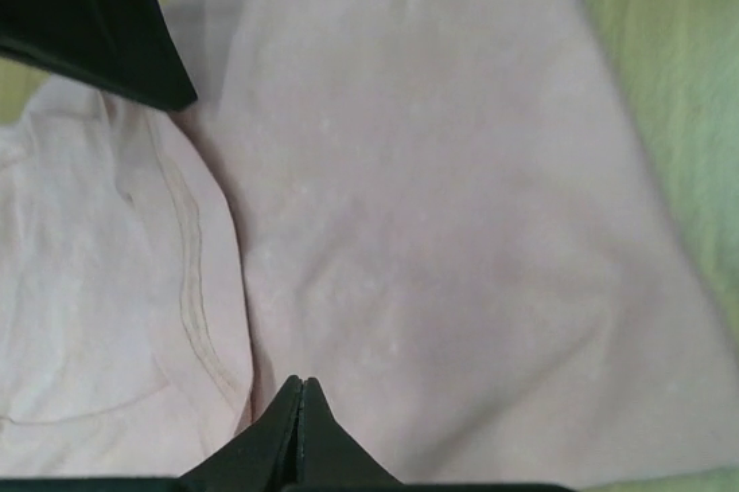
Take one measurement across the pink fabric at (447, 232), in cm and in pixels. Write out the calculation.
True size: about 17.6 cm
Opposite edges: (242, 258), (663, 205)
Size in pixels = sqrt((663 - 242)^2 + (258 - 205)^2) = 424 px
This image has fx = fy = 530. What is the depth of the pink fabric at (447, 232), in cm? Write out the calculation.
Distance = focal length * true size / size in pixels = 530 * 17.6 / 424 = 22.0 cm
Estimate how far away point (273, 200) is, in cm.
25.3
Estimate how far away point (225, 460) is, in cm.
8.8
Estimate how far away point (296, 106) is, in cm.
25.0
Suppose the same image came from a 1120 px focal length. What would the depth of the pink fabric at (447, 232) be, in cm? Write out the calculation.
Distance = focal length * true size / size in pixels = 1120 * 17.6 / 424 = 46.5 cm
